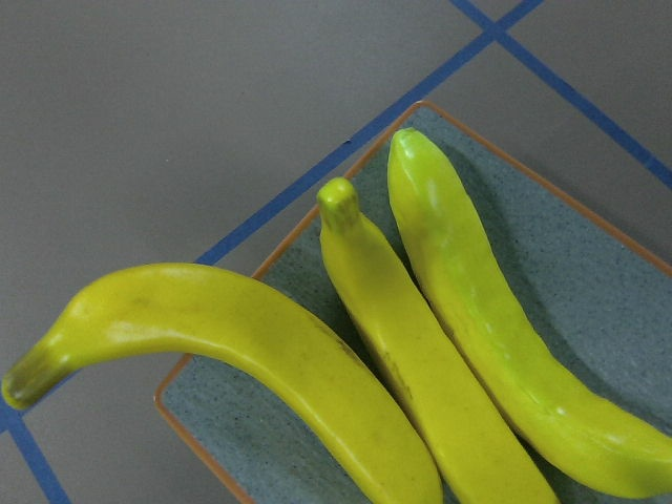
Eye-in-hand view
Where along the depth axis is the point at <561, 447>, counting from the camera? Answer: Roughly 0.197 m
how about the point at <560, 414>, is it farther than 0.4 m from the camera
True or false? Answer: False
depth from camera for the point at <174, 466> Answer: Roughly 0.283 m
